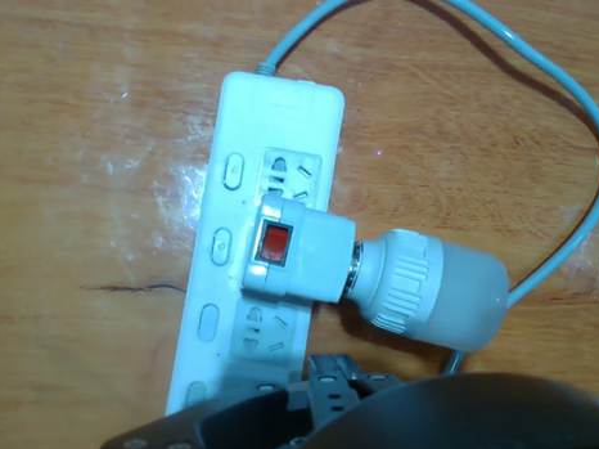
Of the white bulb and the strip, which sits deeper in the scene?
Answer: The strip.
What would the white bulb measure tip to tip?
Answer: About 69mm.
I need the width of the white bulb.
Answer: About 45mm.
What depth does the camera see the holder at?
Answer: About 255mm.
